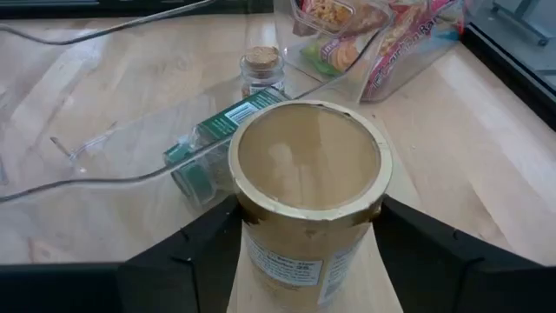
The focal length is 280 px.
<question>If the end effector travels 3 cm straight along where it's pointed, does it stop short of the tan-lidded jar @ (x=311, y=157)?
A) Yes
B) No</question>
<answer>B</answer>
